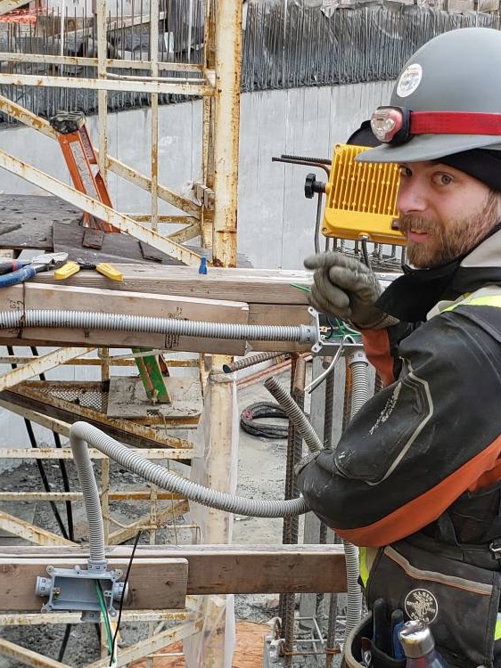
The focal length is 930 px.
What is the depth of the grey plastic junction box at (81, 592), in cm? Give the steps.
Opposite edges: (35, 582), (127, 597)
Physical span ≈ 24.2 cm
Span in the image = √((127 - 35)² + (597 - 582)²) = 93 px
Distance = focal length × physical span / span in the image = 930 × 24.2 / 93 = 242.0 cm
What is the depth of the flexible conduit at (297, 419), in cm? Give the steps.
Opposite edges: (269, 377), (319, 450)
Physical span ≈ 24.1 cm
Span in the image = √((319 - 269)² + (450 - 377)²) = 88 px
Distance = focal length × physical span / span in the image = 930 × 24.1 / 88 = 254.7 cm
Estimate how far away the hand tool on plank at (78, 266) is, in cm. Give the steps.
Opposite edges: (53, 271), (122, 273)
Physical span ≈ 20.0 cm
Span in the image = √((122 - 53)² + (273 - 271)²) = 69 px
Distance = focal length × physical span / span in the image = 930 × 20.0 / 69 = 269.6 cm
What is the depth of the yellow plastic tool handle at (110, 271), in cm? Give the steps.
Opposite edges: (96, 264), (123, 280)
Physical span ≈ 9.2 cm
Span in the image = √((123 - 96)² + (280 - 264)²) = 31 px
Distance = focal length × physical span / span in the image = 930 × 9.2 / 31 = 276.0 cm
